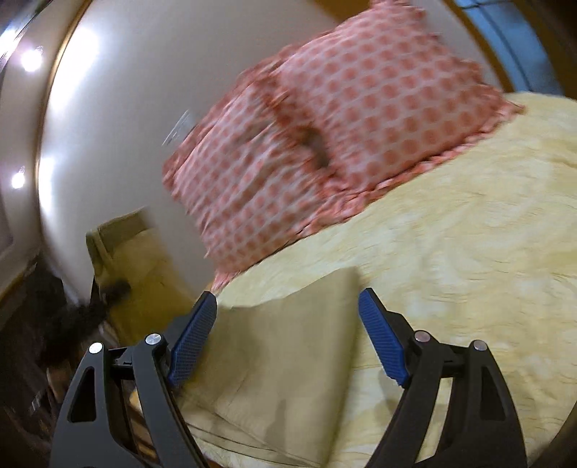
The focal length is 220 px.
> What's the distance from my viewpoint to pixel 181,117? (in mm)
Its depth is about 596 millimetres.
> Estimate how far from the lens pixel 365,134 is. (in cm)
Roughly 36.8 centimetres from the viewpoint.
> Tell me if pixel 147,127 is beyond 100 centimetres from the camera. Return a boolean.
False
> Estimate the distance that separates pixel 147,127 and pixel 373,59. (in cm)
I get 76.7 centimetres.
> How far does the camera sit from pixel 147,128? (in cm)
About 63.9 centimetres.
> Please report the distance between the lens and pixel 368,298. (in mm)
103 millimetres from the camera.
